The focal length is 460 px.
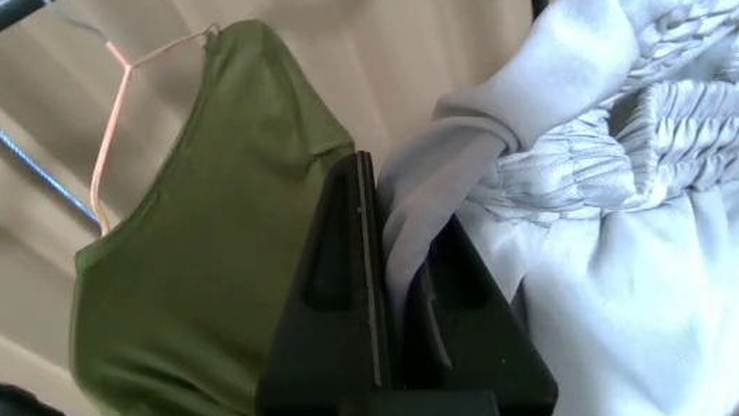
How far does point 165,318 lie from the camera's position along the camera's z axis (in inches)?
13.51

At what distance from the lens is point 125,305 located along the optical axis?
1.040ft

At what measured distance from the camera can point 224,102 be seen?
1.437ft

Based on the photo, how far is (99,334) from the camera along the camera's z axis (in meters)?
0.298

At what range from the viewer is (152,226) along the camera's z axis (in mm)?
344

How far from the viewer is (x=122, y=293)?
12.42 inches

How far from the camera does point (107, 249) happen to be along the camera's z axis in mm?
306

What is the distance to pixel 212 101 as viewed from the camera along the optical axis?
42.1 centimetres

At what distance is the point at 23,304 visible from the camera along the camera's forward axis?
66.7 centimetres
